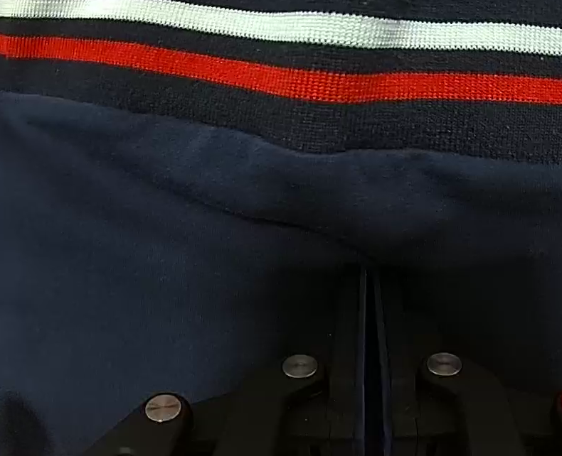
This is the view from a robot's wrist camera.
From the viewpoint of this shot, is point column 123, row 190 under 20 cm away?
Yep

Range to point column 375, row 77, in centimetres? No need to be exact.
10

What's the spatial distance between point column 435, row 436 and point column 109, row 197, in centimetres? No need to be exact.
11

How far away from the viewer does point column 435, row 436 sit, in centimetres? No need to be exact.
7

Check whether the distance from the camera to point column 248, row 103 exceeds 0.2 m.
Nope

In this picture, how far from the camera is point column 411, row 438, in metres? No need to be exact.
0.07

